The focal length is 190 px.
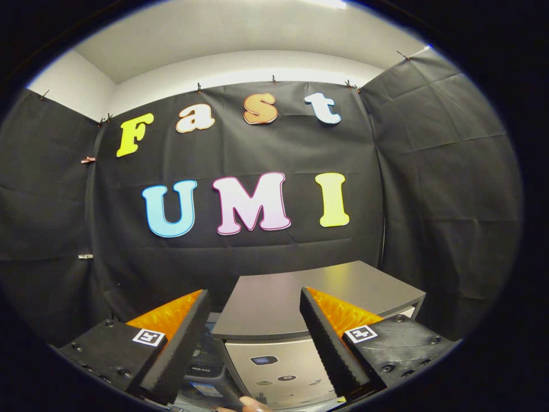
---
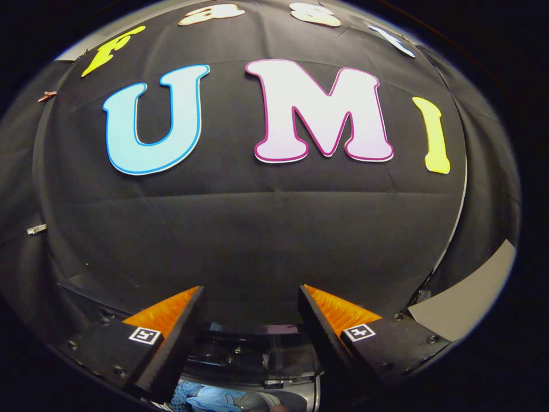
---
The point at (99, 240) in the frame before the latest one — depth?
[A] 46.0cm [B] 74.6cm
[B]
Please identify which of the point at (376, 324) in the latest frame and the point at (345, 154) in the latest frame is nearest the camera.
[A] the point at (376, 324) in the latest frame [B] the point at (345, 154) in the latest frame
[A]
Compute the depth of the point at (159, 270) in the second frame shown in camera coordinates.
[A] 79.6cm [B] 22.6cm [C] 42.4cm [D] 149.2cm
[C]
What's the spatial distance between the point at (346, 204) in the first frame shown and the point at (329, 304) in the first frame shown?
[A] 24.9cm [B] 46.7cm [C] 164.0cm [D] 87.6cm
[D]
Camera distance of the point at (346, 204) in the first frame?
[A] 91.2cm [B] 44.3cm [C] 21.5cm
[A]
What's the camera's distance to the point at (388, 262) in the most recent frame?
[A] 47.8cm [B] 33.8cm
[A]
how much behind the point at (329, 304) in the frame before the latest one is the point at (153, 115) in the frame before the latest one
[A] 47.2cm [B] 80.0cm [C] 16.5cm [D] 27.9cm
[B]
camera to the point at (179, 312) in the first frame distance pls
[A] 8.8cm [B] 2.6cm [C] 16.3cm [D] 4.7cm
[A]
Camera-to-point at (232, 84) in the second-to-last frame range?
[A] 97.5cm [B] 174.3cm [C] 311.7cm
[A]
